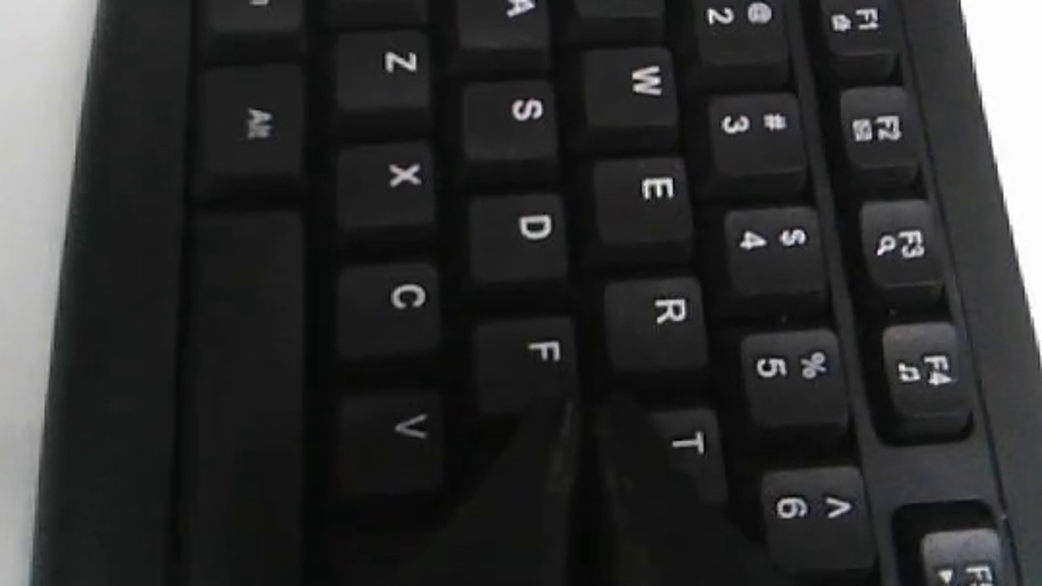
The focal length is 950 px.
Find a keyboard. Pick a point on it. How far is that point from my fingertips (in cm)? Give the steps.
Where the fingertips would meet: pixel (585, 514), depth ≈ 12.0 cm
Keyboard: pixel (490, 126), depth ≈ 14.5 cm
Forward = object depth - fingertip depth = 14.5 - 12.0 = 2.5 cm
Right of the fingertips ≈ -1.4 cm
Down from the fingertips ≈ -5.2 cm
Distance = √(forward² + right² + down²) = √(2.5² + (-1.4)² + (-5.2)²) = 5.9 cm
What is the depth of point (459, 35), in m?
0.150
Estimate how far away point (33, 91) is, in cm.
16.3
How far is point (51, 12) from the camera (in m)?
0.167
